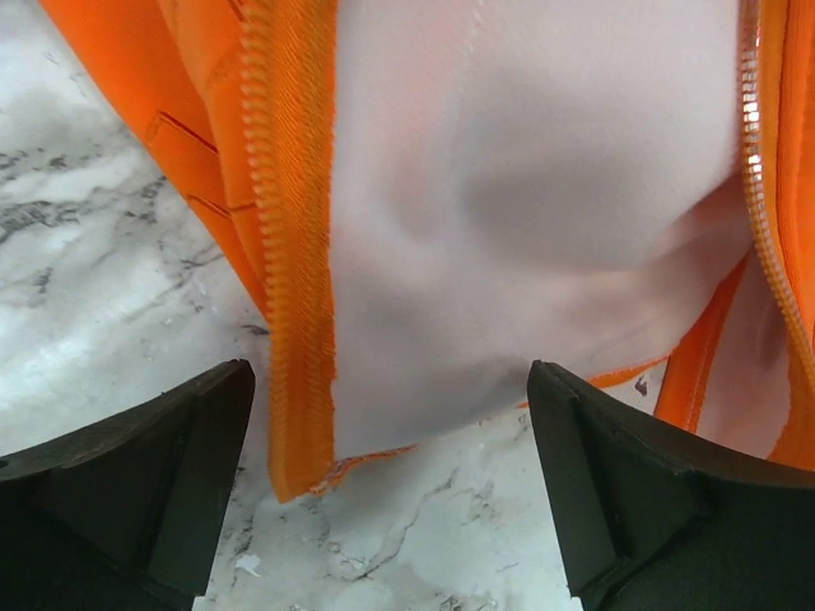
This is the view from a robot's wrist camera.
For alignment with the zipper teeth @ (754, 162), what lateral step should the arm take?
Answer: Right: 3.6 inches
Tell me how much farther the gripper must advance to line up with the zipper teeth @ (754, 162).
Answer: 0.9 inches
